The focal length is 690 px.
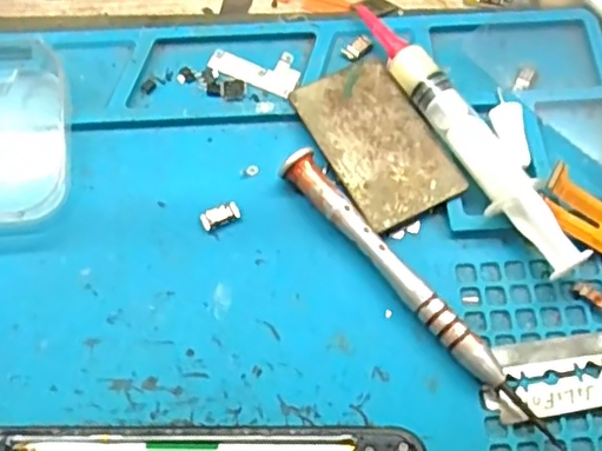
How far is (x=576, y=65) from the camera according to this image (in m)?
0.259

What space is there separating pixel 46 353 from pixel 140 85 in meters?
0.099

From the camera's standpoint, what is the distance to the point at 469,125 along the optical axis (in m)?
0.233

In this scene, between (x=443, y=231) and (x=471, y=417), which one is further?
(x=443, y=231)

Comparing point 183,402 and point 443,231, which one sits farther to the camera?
point 443,231

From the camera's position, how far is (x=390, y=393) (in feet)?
0.681

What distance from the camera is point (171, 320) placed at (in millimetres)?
213

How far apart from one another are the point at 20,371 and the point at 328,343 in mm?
93

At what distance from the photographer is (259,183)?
0.234m

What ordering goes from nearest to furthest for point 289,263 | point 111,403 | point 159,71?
point 111,403 → point 289,263 → point 159,71

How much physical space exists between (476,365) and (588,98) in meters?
0.112

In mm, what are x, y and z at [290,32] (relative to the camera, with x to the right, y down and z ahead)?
(-4, -72, 258)

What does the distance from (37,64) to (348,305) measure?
0.139 metres

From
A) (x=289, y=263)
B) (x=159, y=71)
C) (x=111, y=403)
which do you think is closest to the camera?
(x=111, y=403)

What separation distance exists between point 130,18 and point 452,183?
0.139m

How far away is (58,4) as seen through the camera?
10.58 inches

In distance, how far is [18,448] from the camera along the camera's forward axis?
18.8 centimetres

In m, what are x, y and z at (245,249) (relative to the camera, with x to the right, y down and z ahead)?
(-0.018, 0.008, 0.225)

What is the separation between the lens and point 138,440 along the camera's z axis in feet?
0.628

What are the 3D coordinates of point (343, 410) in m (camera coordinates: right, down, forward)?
(0.012, 0.055, 0.205)

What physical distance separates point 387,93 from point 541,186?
61mm

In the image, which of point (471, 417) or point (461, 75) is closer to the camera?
point (471, 417)

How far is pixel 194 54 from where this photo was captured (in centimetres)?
25.4
